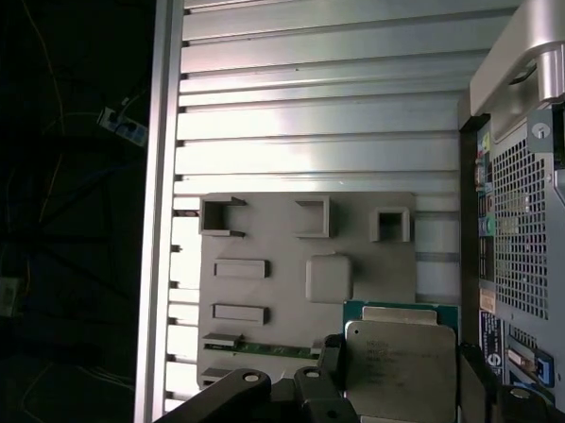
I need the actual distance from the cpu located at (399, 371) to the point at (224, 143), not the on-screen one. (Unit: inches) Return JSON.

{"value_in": 12.4}

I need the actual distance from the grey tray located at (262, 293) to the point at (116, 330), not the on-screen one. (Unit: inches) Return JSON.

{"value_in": 41.7}

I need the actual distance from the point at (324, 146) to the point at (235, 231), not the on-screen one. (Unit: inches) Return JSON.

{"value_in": 4.9}

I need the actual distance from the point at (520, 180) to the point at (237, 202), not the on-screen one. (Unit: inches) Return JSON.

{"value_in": 9.4}

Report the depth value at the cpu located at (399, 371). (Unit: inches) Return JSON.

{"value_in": 5.9}

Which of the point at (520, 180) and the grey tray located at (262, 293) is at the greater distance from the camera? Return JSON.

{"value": "grey tray located at (262, 293)"}

